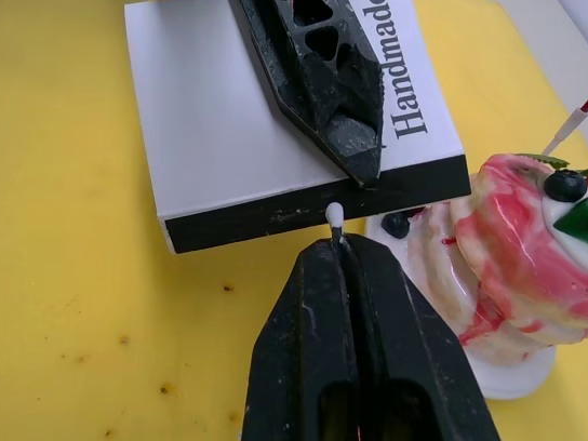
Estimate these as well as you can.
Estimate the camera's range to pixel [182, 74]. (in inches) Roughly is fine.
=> roughly 5 in
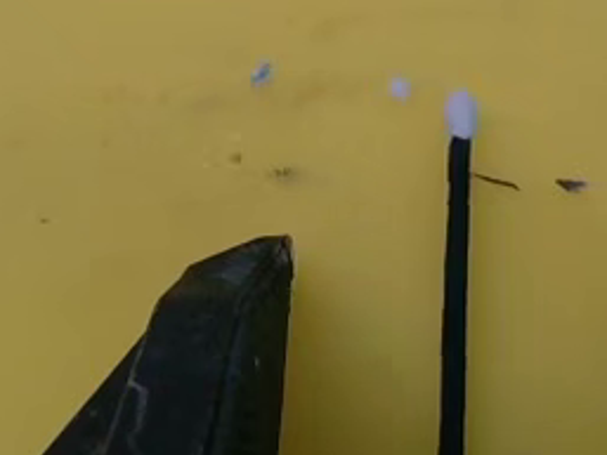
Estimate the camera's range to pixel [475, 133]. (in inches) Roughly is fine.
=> roughly 5 in
